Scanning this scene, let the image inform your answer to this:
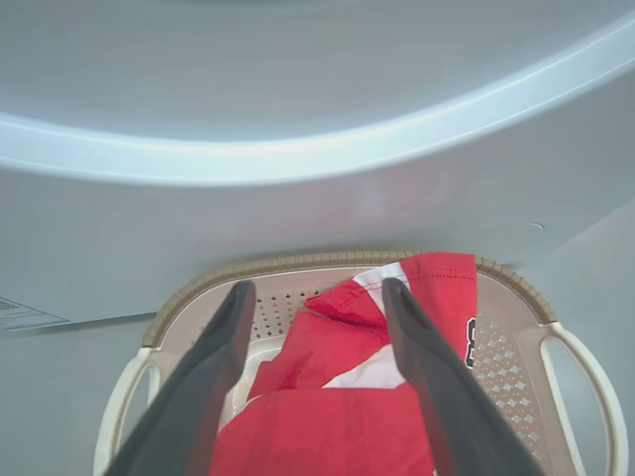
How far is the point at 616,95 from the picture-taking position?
14.2cm

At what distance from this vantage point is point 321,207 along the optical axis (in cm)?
18.7

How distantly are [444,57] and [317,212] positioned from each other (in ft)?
0.323

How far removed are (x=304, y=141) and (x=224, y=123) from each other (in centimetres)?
3.7

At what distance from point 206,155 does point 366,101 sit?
3.02 inches

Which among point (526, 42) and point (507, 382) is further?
point (507, 382)

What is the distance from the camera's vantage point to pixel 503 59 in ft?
0.436

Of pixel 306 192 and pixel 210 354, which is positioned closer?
pixel 210 354

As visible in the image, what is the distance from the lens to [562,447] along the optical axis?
19.2 cm

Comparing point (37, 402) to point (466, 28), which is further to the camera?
point (37, 402)

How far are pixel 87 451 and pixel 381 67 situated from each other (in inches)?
14.75

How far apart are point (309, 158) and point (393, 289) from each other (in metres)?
0.086

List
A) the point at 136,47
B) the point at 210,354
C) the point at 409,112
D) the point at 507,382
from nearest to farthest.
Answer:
the point at 210,354, the point at 136,47, the point at 409,112, the point at 507,382

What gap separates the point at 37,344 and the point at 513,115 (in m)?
0.437

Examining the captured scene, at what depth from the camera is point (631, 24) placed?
0.385 feet

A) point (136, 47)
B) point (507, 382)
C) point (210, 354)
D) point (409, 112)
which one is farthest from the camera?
point (507, 382)

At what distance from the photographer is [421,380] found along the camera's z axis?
7.4cm

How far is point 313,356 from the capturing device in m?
0.221

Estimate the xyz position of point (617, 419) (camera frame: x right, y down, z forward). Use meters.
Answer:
(0.157, 0.095, 0.166)

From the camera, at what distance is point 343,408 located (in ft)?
0.591

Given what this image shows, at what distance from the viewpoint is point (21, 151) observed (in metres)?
0.122

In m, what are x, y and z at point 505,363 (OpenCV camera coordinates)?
(0.136, 0.091, 0.236)

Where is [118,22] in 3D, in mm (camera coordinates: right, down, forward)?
(-63, -68, 98)
